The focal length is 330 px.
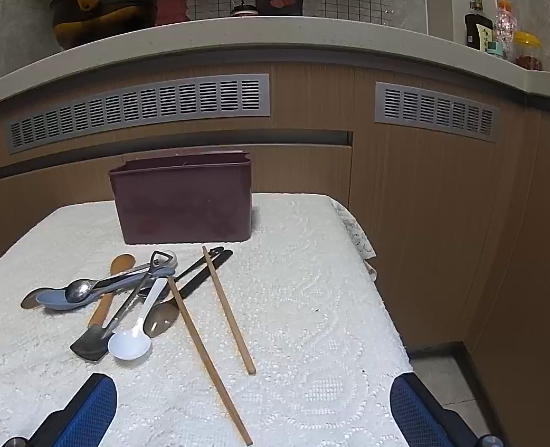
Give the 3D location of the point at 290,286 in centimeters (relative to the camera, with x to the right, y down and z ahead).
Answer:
(1.6, 6.5, 33.0)

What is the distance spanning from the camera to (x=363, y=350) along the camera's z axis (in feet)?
0.801

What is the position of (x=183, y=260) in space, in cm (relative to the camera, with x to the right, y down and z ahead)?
(-11.0, 4.3, 38.0)

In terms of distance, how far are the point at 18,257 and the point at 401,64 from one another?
736 millimetres

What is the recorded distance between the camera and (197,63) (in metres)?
0.529

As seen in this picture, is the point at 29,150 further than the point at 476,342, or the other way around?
the point at 476,342

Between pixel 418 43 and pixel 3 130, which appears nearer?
pixel 418 43

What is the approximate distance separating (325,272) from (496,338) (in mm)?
620

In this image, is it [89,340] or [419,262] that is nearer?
[89,340]

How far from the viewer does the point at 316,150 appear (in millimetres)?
597

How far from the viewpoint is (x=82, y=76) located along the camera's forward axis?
1.692 feet

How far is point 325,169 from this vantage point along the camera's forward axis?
24.00 inches

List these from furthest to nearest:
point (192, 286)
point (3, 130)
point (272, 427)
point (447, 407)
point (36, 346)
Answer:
point (447, 407)
point (3, 130)
point (192, 286)
point (36, 346)
point (272, 427)

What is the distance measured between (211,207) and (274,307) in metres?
0.166

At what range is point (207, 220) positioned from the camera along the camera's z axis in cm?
41.0

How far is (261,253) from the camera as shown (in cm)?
39.8

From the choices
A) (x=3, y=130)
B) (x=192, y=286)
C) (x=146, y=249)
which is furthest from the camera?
(x=3, y=130)

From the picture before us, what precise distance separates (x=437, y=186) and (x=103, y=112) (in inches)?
27.01

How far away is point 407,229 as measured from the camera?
0.658 meters

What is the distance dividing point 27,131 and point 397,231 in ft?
2.747

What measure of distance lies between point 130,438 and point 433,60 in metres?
0.686

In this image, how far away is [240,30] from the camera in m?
0.486

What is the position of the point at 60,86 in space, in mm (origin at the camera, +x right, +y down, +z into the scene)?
(-422, -304, 518)
